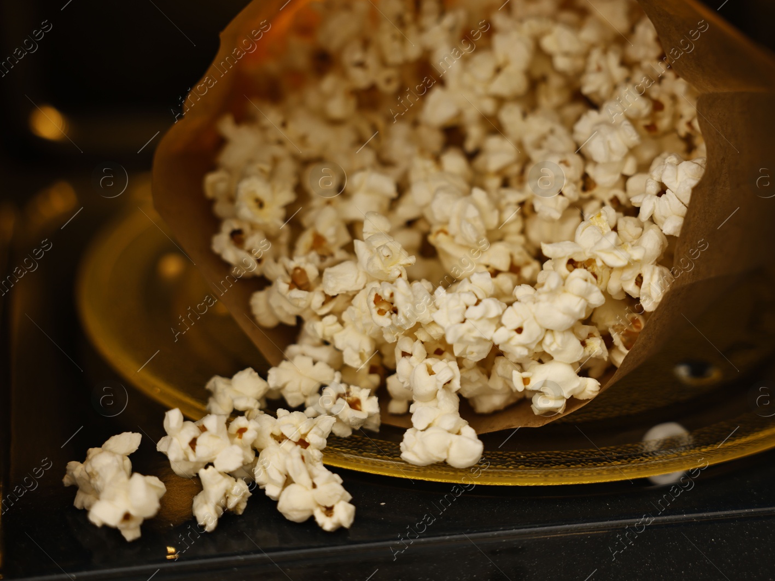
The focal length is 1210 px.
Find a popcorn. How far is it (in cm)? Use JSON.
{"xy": [115, 487], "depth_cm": 34.5}
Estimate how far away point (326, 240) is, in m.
0.427
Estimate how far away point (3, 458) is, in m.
0.365
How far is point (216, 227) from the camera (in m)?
0.436
